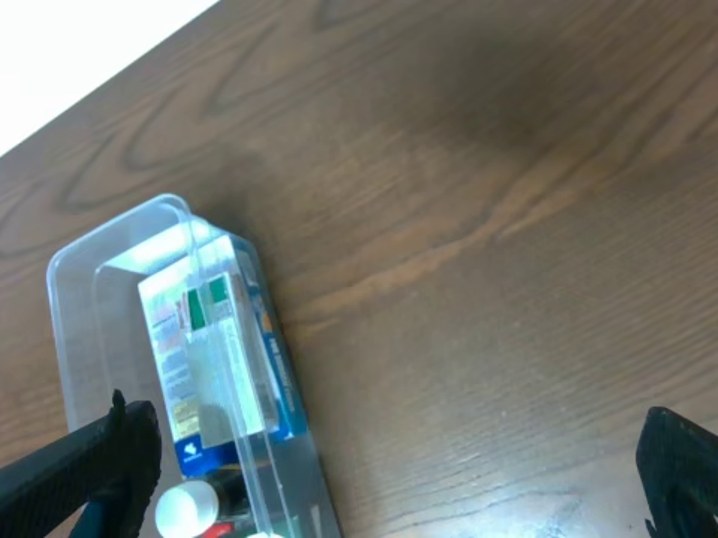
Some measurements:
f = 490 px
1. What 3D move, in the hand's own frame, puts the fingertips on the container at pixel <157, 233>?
18.4 centimetres left, then 5.8 centimetres down, then 27.1 centimetres forward
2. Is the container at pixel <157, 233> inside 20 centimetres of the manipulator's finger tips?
no
